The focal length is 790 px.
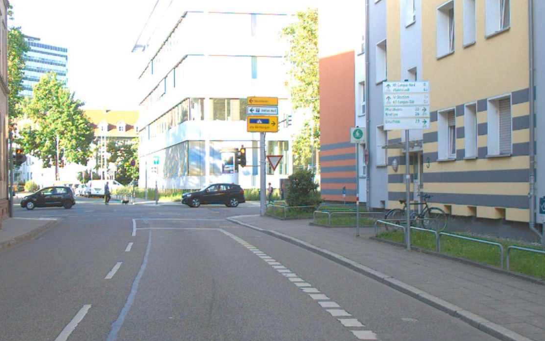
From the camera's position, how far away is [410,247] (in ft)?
57.4

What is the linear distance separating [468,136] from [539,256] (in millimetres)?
7502

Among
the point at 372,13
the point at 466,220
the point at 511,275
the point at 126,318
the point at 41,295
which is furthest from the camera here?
the point at 372,13

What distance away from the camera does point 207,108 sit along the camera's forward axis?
6909 cm

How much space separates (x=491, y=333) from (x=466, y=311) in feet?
3.26

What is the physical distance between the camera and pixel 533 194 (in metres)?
17.2

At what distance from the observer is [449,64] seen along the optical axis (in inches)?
870

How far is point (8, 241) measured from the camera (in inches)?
888

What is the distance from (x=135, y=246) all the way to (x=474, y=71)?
962 cm

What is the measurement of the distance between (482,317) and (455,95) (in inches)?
524

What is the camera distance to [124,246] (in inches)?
795

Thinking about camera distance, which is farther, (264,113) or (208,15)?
(208,15)

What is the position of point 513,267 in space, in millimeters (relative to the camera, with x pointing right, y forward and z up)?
(3908, 13113, -1495)

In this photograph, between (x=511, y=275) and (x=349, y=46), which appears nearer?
(x=511, y=275)

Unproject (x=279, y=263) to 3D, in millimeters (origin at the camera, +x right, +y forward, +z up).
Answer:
(128, 15558, -1738)

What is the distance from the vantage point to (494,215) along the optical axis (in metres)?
19.4

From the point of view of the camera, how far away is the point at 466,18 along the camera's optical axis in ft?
69.0

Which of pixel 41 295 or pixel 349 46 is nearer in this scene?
pixel 41 295

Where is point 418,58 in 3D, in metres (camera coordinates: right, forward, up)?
(4.45, 24.58, 3.24)

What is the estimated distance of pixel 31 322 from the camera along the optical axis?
8922mm

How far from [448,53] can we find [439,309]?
13999 millimetres

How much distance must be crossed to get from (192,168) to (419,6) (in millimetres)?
49936

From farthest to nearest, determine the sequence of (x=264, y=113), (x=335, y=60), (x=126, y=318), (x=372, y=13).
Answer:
(x=335, y=60), (x=264, y=113), (x=372, y=13), (x=126, y=318)
